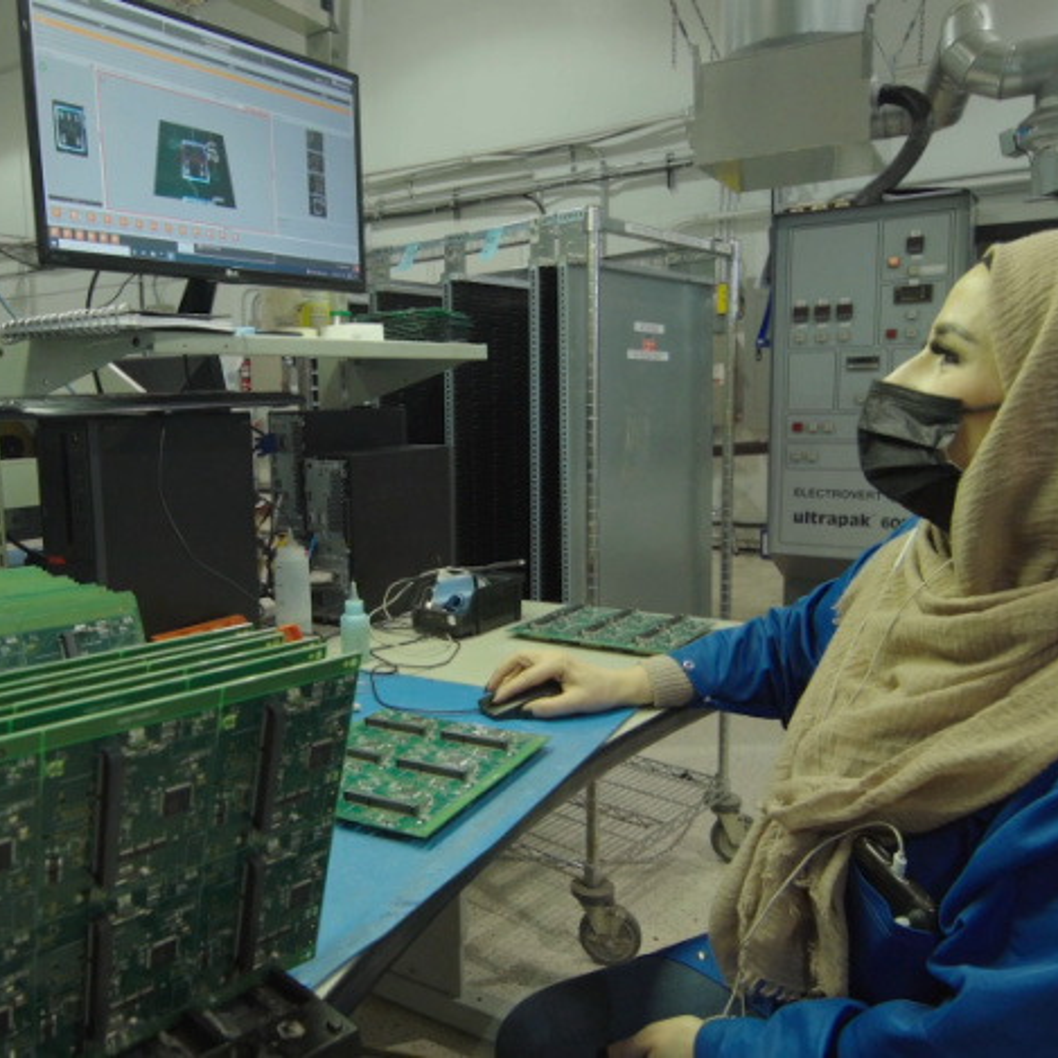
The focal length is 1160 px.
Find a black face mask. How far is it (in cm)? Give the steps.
Location: (912, 450)
Edges: (892, 384), (941, 531)
Size in the image = sqrt((941 - 892)**2 + (531 - 384)**2) = 155 px
Real size ~ 14.6 cm
Distance from the camera = focal length * real size / size in the image = 1160 * 14.6 / 155 = 109.3 cm
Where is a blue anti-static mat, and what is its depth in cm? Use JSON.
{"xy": [357, 851], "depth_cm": 108.0}
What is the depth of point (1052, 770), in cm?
91.1
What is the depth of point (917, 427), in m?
1.08
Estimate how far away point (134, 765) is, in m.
0.78
